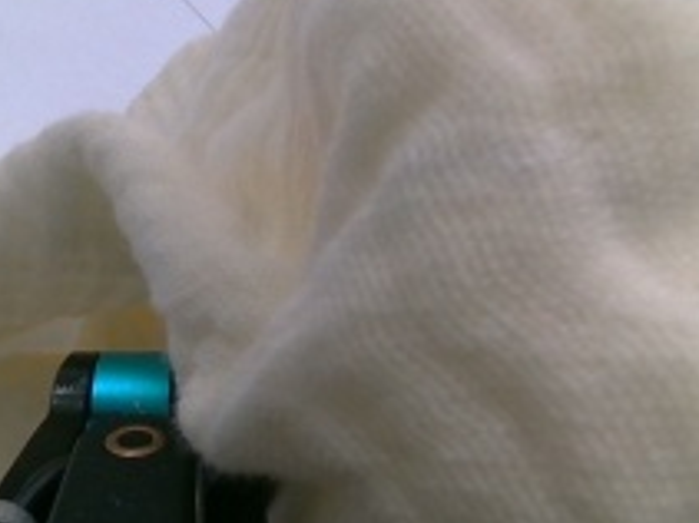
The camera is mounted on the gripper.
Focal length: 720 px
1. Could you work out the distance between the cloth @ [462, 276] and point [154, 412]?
4.5 centimetres
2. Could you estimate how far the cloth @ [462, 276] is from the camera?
6.0 centimetres
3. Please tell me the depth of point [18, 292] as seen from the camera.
12.1 centimetres
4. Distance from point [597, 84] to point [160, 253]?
5.1 centimetres
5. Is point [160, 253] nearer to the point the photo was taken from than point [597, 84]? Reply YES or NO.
NO
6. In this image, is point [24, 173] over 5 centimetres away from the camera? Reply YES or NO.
YES
